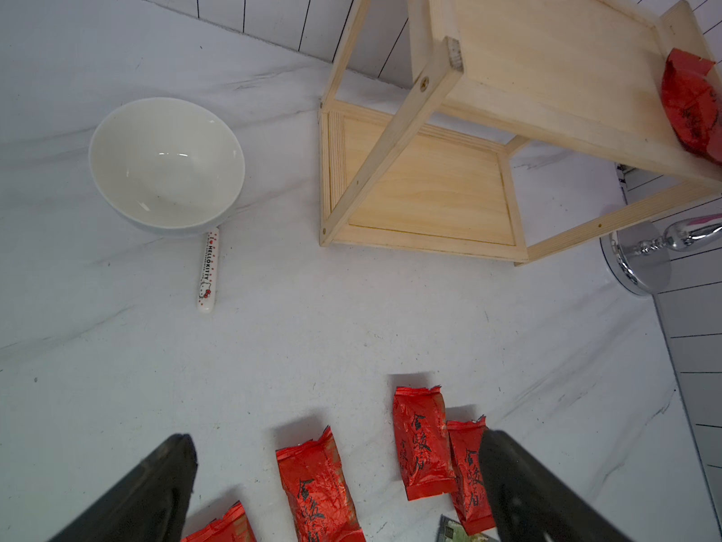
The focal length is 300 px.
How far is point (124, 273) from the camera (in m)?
0.280
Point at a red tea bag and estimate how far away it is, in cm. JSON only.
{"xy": [309, 464], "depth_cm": 26.7}
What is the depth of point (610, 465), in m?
0.405
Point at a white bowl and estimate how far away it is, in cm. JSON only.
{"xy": [164, 153], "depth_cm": 29.8}
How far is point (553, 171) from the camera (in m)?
0.526
